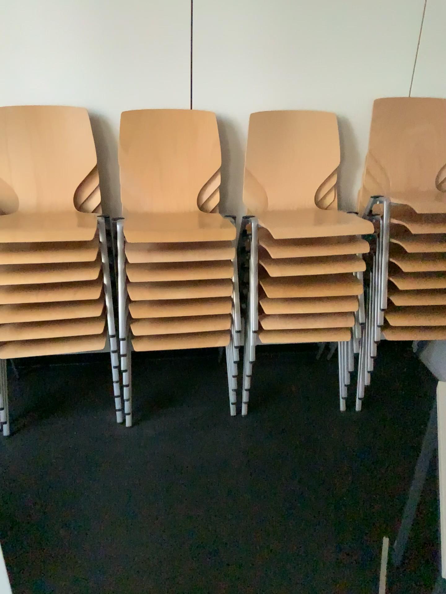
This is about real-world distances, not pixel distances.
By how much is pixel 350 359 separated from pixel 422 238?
0.70 meters

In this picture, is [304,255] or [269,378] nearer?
[304,255]

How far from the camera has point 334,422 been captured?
2.29 m

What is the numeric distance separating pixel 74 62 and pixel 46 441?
1.59m

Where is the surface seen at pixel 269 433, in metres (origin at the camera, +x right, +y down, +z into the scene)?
(0.21, 0.64, 2.20)

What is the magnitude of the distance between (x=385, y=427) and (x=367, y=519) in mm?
563

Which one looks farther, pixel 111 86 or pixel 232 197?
pixel 232 197

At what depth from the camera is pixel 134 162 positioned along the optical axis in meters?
2.11

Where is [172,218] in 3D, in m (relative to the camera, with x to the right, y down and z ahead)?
(-0.20, -0.28, 1.92)

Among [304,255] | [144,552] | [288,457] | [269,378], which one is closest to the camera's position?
[144,552]

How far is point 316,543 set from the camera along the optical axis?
1.71m

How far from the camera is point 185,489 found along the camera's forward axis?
74.8 inches

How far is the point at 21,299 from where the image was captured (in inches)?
75.2

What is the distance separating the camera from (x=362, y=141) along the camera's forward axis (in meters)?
2.29

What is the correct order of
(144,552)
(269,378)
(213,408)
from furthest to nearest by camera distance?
(269,378)
(213,408)
(144,552)

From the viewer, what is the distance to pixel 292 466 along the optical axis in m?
2.03

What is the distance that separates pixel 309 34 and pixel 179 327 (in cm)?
136

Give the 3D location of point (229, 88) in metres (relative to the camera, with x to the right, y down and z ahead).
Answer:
(0.03, -0.89, 2.16)

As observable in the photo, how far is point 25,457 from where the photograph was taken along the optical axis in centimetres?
202

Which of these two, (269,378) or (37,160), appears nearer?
(37,160)

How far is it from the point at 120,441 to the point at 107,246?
86cm

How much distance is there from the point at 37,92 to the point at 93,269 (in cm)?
81

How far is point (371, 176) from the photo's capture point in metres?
2.26
